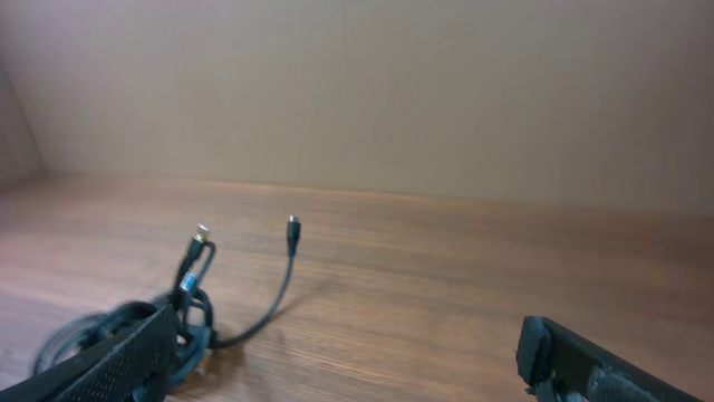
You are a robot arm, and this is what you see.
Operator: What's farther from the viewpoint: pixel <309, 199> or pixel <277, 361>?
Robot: Pixel <309, 199>
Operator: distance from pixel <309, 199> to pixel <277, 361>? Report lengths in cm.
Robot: 35.1 centimetres
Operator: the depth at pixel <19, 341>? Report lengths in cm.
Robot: 36.4 centimetres
